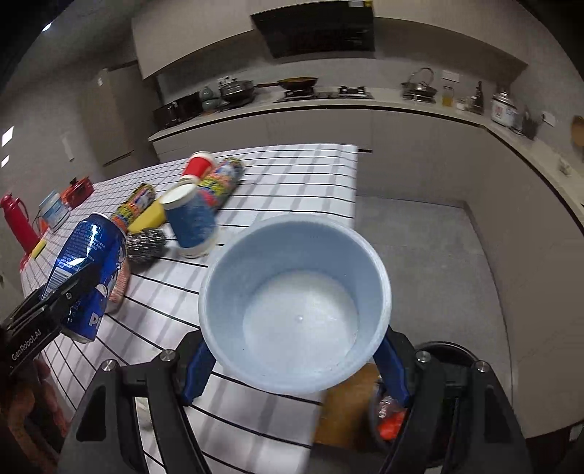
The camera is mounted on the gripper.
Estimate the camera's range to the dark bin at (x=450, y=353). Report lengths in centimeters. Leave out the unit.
31.6
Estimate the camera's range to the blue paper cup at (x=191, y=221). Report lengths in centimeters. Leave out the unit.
25.2
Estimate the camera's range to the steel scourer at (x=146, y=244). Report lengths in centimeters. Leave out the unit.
26.5
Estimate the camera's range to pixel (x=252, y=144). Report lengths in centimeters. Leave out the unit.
164.6
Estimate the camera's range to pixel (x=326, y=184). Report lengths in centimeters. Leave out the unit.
36.3
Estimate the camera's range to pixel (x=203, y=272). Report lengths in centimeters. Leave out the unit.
26.1
